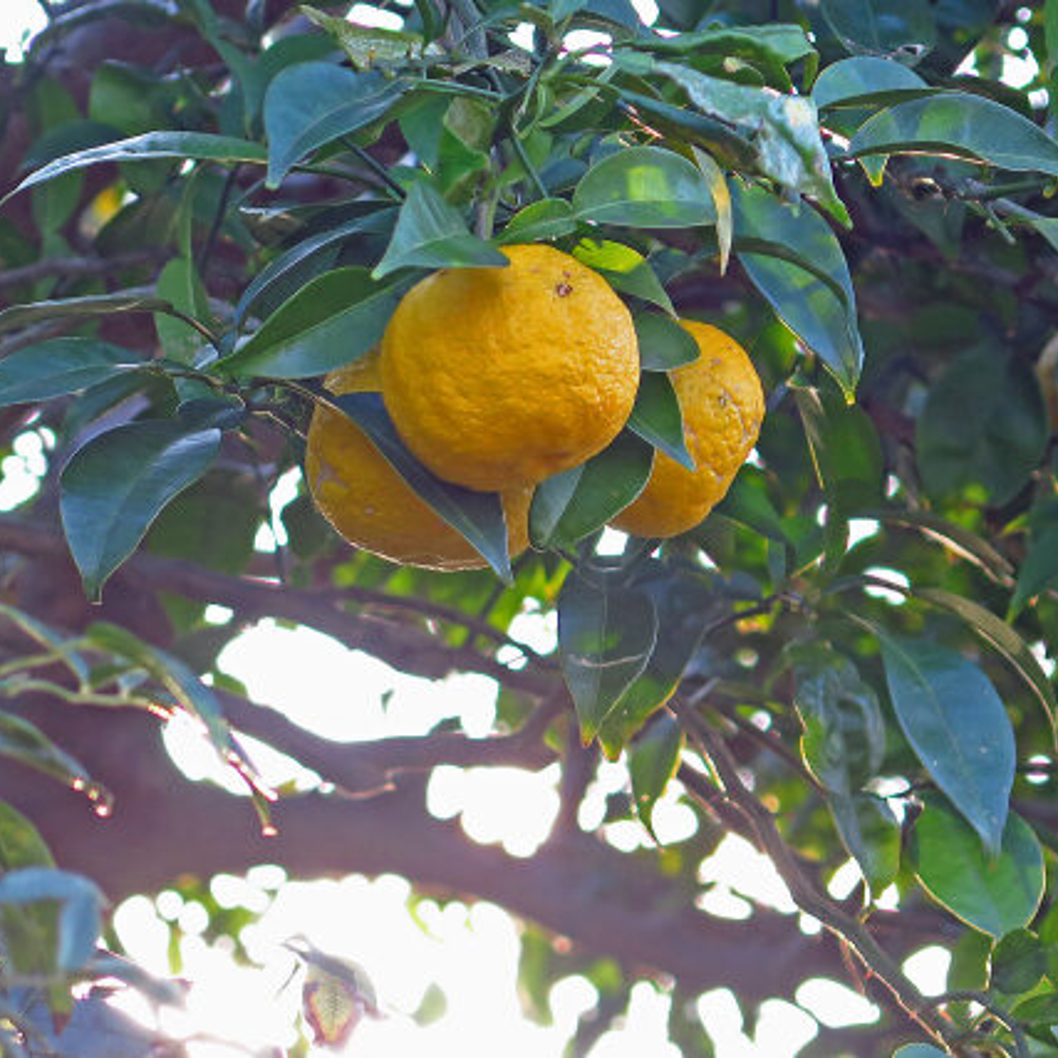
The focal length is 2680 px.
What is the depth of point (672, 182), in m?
0.717
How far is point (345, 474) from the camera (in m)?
0.762
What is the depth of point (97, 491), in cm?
74.8
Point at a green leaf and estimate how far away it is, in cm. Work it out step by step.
Location: (152, 152)
Edge pixels: (6, 196), (261, 144)
Apparent span = √((261 - 6)² + (196 - 144)²) = 260 px
Actual span ≈ 7.2 cm
Depth = focal length · actual span / apparent span = 2680 · 7.2 / 260 = 74.2 cm
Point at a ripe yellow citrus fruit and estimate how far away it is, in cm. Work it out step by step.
Location: (509, 370)
Edge pixels: (387, 407), (633, 330)
Apparent span = √((633 - 387)² + (407 - 330)²) = 258 px
Actual span ≈ 6.8 cm
Depth = focal length · actual span / apparent span = 2680 · 6.8 / 258 = 70.6 cm
